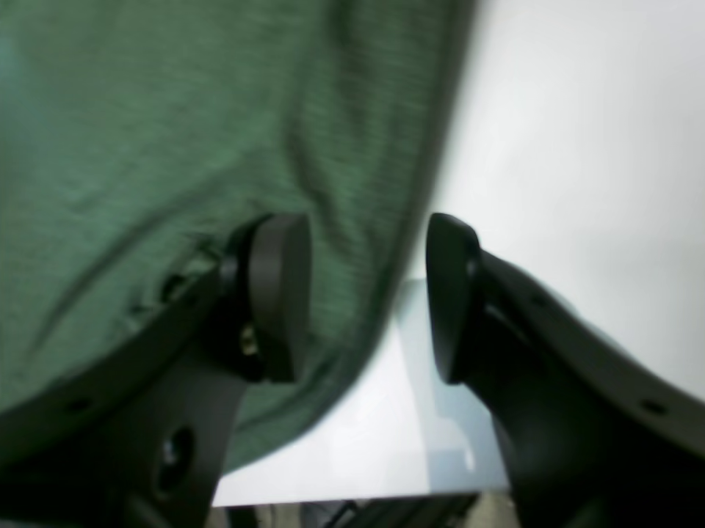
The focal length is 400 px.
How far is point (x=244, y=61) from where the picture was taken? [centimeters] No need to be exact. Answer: 22 centimeters
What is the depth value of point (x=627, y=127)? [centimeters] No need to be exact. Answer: 11 centimeters
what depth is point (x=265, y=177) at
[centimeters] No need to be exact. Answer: 21 centimeters
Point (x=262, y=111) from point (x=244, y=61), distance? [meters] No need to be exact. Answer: 0.04 meters
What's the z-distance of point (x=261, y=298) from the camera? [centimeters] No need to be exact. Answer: 8 centimeters
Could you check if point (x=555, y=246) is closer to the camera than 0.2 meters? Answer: yes
